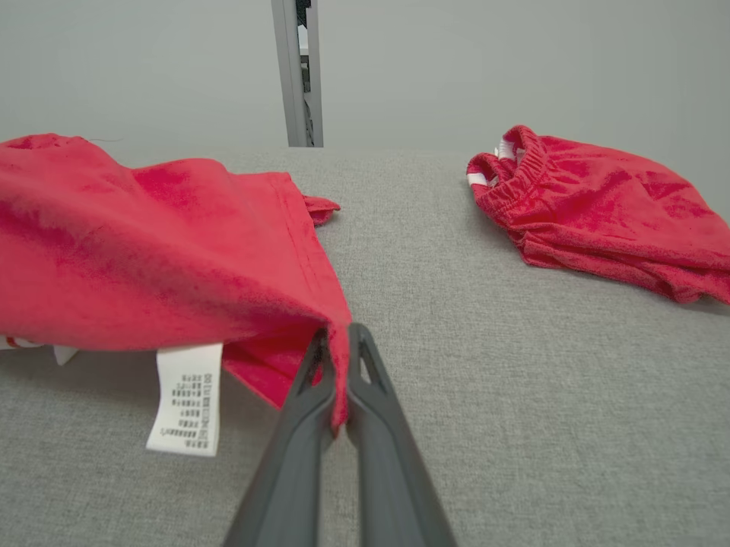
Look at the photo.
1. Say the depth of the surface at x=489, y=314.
It's roughly 213 millimeters from the lens.
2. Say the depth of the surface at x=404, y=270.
It's roughly 237 millimeters from the lens.
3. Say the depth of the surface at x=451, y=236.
It's roughly 270 millimeters from the lens.
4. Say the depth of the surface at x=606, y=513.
It's roughly 145 millimeters from the lens.
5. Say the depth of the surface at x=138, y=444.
It's roughly 152 millimeters from the lens.
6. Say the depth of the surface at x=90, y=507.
It's roughly 136 millimeters from the lens.
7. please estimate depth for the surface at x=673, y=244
Close to 230 millimeters.
